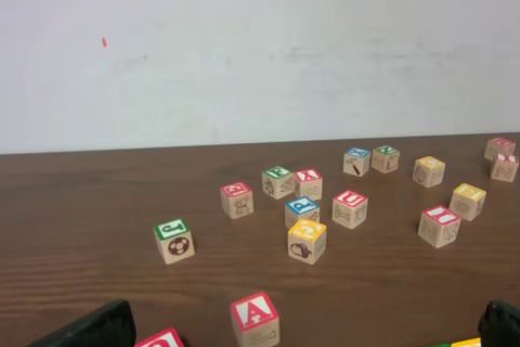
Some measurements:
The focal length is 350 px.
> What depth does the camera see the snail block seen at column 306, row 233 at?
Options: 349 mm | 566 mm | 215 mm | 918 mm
349 mm
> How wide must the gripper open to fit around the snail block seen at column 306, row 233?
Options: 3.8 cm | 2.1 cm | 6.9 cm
3.8 cm
